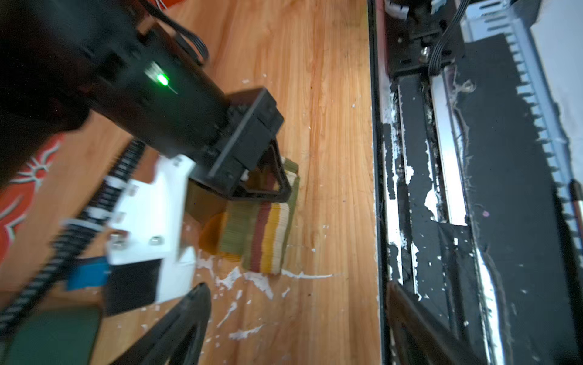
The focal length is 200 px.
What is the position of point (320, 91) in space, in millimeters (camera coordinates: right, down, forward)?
(31, -98, 254)

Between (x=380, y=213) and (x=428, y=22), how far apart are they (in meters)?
0.20

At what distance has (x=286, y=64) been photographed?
29.3cm

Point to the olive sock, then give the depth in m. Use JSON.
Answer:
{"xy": [262, 233], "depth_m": 0.178}

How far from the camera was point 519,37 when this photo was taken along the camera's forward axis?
0.19 meters

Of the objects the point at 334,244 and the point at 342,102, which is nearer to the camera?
the point at 334,244

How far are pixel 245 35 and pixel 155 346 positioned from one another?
1.329 ft

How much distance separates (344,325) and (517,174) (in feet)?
0.57

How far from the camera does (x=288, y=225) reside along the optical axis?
0.21 meters

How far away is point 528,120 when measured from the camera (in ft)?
0.55

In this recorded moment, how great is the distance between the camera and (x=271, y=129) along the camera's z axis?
0.13 metres

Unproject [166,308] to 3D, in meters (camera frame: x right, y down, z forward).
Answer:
(-0.149, 0.142, 0.236)

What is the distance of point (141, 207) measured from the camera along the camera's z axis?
0.413ft

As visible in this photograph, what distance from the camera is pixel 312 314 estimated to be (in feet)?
0.59

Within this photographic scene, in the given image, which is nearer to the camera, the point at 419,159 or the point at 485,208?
the point at 485,208

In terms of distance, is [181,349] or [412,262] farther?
[412,262]

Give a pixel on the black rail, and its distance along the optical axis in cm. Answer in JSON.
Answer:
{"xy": [410, 158], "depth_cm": 19.4}

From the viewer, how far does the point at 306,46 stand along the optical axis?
0.950 ft

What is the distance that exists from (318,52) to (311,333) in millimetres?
300
